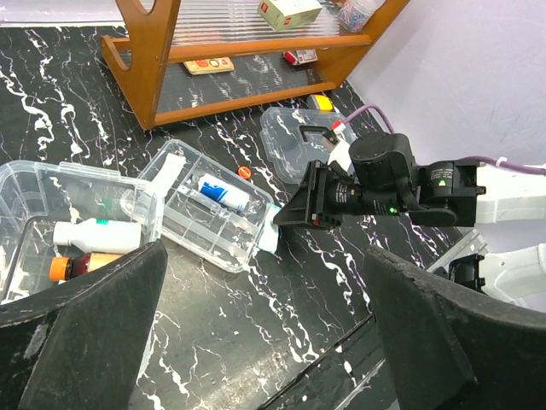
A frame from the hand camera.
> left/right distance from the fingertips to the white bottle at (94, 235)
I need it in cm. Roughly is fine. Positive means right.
-21
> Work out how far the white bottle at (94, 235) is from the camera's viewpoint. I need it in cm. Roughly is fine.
41
